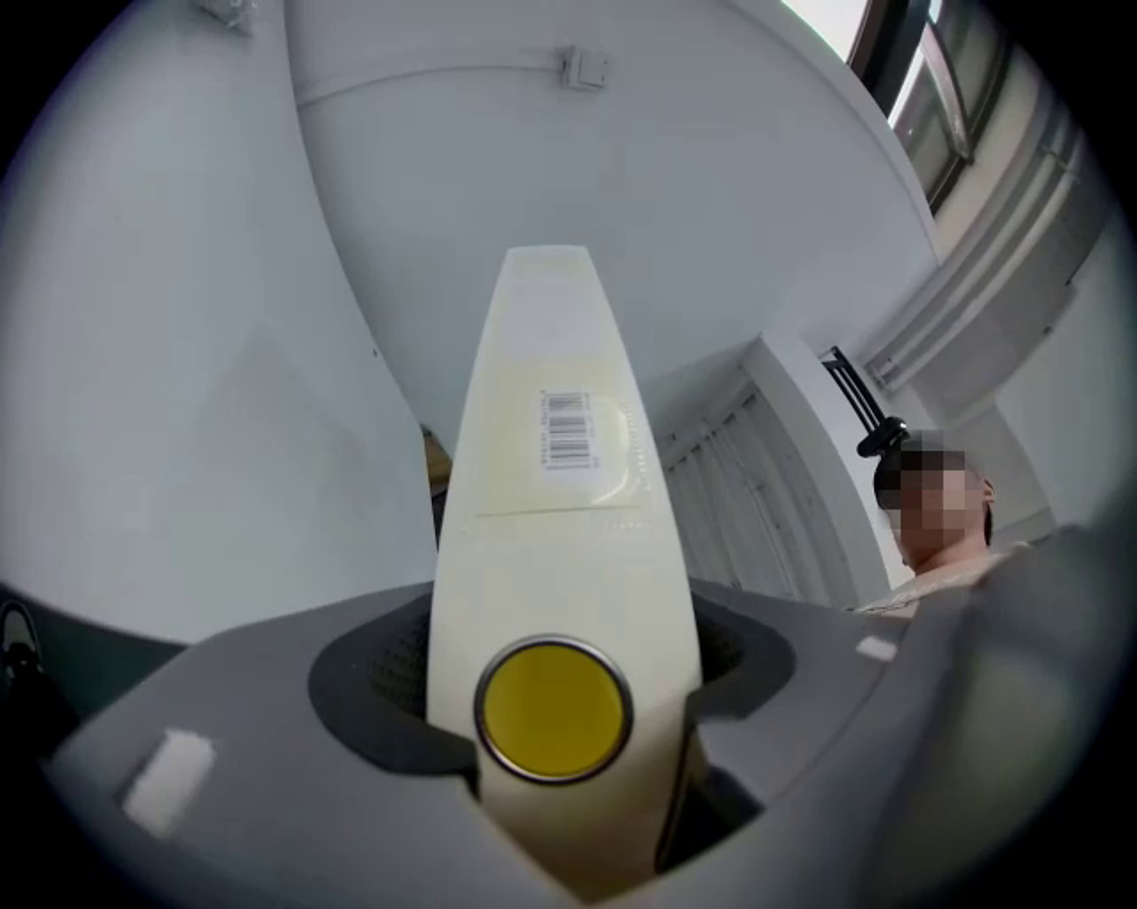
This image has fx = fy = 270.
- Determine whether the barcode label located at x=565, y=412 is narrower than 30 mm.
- yes
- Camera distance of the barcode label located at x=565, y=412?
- 3.7 in
